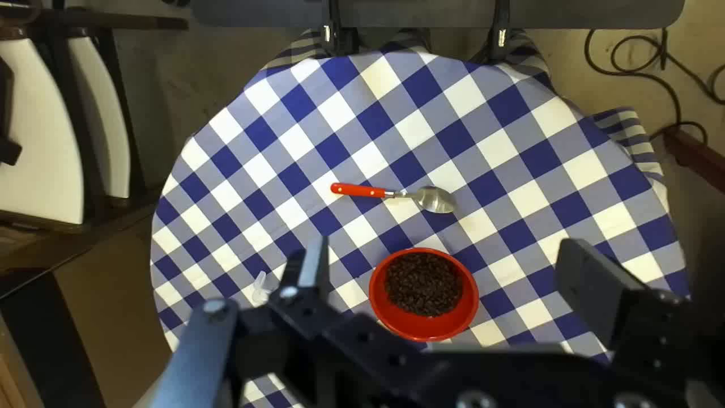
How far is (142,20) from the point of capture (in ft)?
3.951

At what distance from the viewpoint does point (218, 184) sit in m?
0.703

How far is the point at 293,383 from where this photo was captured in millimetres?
112

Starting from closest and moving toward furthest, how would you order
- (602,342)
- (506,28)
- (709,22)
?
(602,342) < (506,28) < (709,22)

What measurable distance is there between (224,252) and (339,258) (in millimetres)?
214

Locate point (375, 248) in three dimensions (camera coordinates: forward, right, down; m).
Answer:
(0.684, 0.022, 0.071)

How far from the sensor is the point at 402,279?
662 mm

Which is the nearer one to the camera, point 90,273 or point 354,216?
point 354,216

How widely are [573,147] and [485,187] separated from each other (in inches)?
5.03

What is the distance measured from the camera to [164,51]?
141.7 centimetres

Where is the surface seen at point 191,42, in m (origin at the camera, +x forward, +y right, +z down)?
(1.388, -0.571, -0.544)

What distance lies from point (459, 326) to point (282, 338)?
0.579 metres

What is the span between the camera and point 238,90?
4.651ft

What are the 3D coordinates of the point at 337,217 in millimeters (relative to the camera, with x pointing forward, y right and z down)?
(679, -41, 20)

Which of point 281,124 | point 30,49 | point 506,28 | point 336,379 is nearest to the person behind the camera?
point 336,379

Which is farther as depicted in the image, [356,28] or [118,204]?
[118,204]

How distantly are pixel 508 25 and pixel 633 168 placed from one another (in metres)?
0.256

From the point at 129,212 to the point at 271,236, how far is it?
0.717 meters

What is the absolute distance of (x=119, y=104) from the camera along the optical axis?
1061mm

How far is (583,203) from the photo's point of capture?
590 millimetres

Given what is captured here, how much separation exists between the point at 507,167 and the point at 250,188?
408 millimetres

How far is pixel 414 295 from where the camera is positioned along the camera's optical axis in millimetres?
669

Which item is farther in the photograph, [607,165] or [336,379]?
[607,165]
